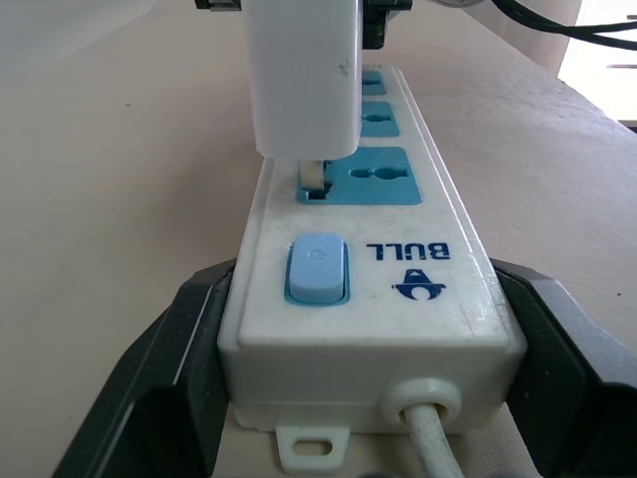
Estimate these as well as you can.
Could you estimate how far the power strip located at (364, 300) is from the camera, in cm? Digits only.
8.0

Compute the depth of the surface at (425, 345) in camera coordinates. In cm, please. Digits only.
7.2

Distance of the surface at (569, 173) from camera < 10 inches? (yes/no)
Yes

